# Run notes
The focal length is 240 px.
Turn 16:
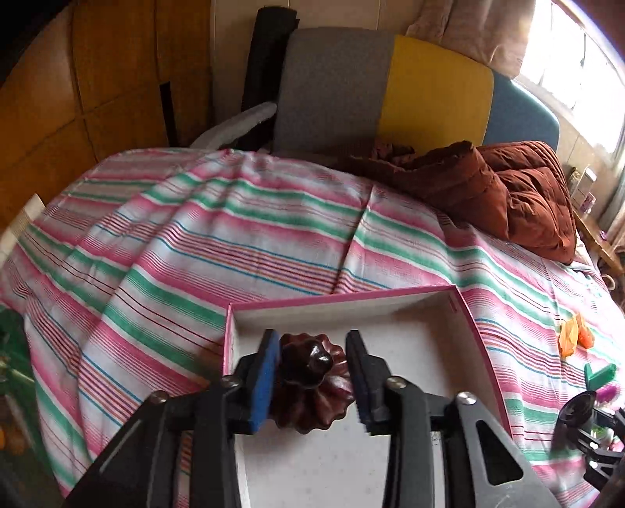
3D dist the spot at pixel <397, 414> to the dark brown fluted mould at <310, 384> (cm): 4.9
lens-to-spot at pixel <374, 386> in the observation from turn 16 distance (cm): 7.5
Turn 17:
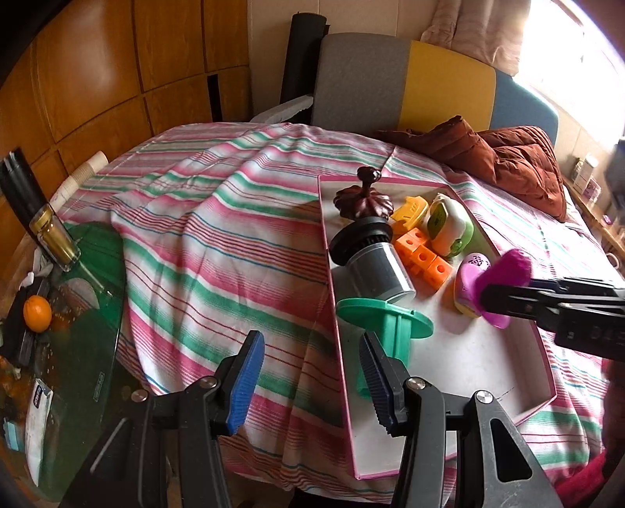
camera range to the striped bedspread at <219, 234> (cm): 25.8
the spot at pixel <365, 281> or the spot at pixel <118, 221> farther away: spot at pixel <118, 221>
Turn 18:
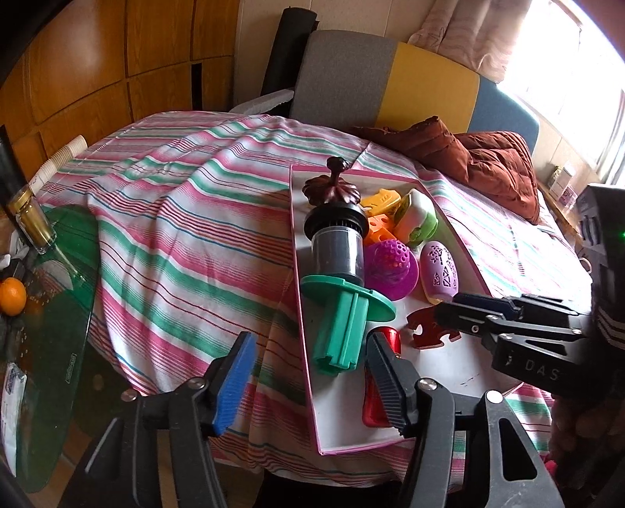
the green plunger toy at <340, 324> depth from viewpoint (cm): 14.9
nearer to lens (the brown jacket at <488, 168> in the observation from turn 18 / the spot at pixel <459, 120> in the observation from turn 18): brown jacket at <488, 168> in the observation from turn 18
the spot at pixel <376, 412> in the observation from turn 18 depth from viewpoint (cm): 12.8
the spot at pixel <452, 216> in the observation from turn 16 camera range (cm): 30.2
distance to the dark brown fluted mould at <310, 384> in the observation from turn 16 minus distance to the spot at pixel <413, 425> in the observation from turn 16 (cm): 4.8
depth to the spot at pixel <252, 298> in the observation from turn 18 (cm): 19.6
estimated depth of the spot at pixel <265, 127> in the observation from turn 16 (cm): 78.8
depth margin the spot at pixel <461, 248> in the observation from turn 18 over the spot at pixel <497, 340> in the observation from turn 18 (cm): 14.2
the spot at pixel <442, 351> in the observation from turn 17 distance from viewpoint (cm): 16.8
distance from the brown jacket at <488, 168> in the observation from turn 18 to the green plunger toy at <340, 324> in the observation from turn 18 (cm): 52.5
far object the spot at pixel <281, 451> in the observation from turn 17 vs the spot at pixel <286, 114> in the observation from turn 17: spot at pixel <286, 114> in the observation from turn 17
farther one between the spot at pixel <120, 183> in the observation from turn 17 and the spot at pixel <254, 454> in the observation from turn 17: spot at pixel <120, 183> in the observation from turn 17
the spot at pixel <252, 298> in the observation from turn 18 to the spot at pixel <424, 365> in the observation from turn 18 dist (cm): 15.4
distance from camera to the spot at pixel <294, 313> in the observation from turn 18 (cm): 18.2
